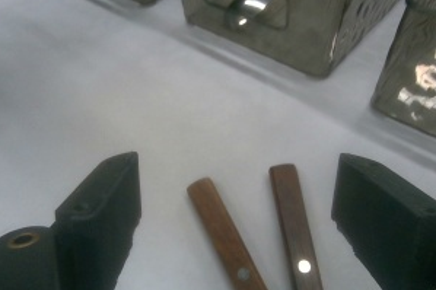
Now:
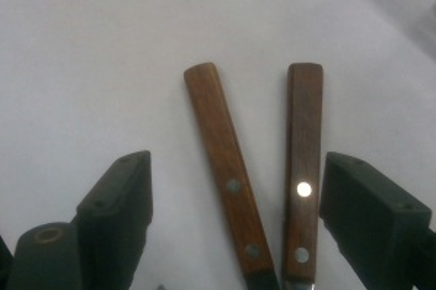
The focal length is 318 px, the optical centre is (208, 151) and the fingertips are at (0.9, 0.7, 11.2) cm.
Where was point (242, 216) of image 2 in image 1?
out of view
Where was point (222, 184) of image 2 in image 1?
[233, 274]
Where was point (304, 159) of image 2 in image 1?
[298, 241]
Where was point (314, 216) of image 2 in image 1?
[319, 288]
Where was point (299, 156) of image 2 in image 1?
[293, 239]
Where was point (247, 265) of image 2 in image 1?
out of view
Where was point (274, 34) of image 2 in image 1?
[252, 148]
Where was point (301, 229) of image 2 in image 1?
out of view
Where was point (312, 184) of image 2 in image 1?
[310, 260]
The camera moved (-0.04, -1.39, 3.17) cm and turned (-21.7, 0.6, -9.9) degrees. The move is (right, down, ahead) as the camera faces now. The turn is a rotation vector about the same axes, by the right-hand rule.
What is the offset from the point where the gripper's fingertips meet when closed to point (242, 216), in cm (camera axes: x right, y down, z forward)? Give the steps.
In image 1: out of view, so can't triangulate
Depth ≈ 13.2 cm
Right of the camera = (x - centre x) · depth / focal length = (242 - 208) · 13.2 / 318 = 1.4 cm
Down from the camera = (y - centre y) · depth / focal length = (216 - 151) · 13.2 / 318 = 2.7 cm
Offset = (right, down, depth) - fingertips = (1.4, 2.7, 13.2) - (0.9, 0.7, 11.2) = (0.5, 2.0, 2.0) cm
Between the fingers? no
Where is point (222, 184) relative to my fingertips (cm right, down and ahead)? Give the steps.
In image 1: (233, 274)
Lens distortion: small
Corrected for the turn = (233, 274) rotated by (21.7, -0.6, 9.9) degrees = (218, 150)
Shift in y = 150 - 184 = -34 px
Pixels from centre = 150 - 151 = -1 px
Depth = (focal length · move down - pixels from centre · move ahead) / shift = (318 · (-1.39) - (-1) · 3.17) / (-34) = (-442.02 - (-3.17)) / (-34) = -438.85 / (-34) = 12.9 cm
Right of the camera = (x - centre x) · depth / focal length = (222 - 208) · 12.9 / 318 = 0.6 cm
Down from the camera = (y - centre y) · depth / focal length = (184 - 151) · 12.9 / 318 = 1.3 cm
Offset = (right, down, depth) - fingertips = (0.6, 1.3, 12.9) - (0.9, 0.7, 11.2) = (-0.3, 0.6, 1.7) cm
Between the fingers? maybe
